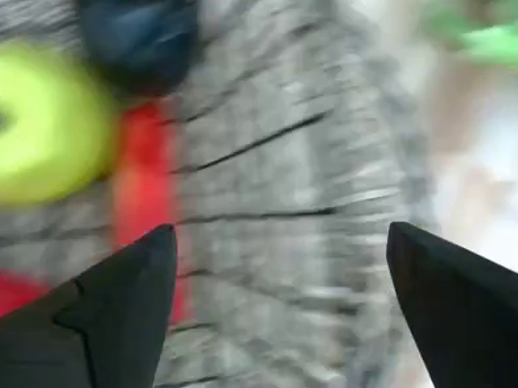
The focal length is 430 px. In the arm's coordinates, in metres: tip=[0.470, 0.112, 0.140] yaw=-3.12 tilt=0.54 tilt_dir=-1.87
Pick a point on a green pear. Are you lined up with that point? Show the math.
Green pear: at (17, 114)
Going straight down, the gripper lands at: (219, 241)
Offset right in the picture: about -0.087 m
Offset up in the picture: about 0.049 m
Picture right, in the arm's axes = (cos(yaw), sin(yaw)) = (cos(-3.12), sin(-3.12)) = (-1.000, -0.022)
Picture up, in the arm's axes = (-sin(yaw), cos(yaw)) = (0.022, -1.000)
Move = offset right * picture right + offset up * picture up = -0.087 * (-1.000, -0.022) + 0.049 * (0.022, -1.000) = (0.088, -0.047) m
Target = tip + move = (0.470, 0.112) + (0.088, -0.047) = (0.558, 0.065) m
Length of the move = sqrt(0.088^2 + (-0.047)^2) = 0.100 m
Lined up (within 0.02 m)? 0.100 >= 0.02, so no
